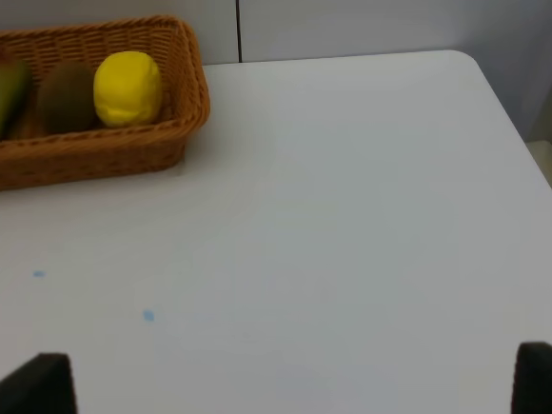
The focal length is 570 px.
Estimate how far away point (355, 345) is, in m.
0.42
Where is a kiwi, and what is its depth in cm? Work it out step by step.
Pixel: (65, 96)
Edge pixels: (37, 98), (92, 95)
Size in pixels = sqrt((92 - 37)^2 + (98 - 95)^2) = 55 px
Actual size: about 4.9 cm
Depth = focal length * actual size / size in pixels = 570 * 4.9 / 55 = 50.8 cm
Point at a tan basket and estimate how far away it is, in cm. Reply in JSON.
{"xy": [31, 158], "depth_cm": 47.5}
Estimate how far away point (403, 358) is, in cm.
41.9
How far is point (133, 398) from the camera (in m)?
0.40
